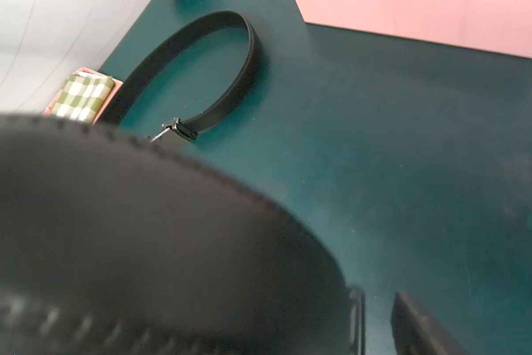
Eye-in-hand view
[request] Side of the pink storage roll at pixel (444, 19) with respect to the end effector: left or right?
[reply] Right
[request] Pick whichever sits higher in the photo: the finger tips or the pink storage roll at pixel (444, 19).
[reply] The pink storage roll at pixel (444, 19)
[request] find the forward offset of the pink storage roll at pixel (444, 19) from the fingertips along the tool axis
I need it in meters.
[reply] 0.279 m
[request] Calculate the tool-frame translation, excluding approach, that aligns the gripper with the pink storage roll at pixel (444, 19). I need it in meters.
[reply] Right 0.176 m; up 0.060 m
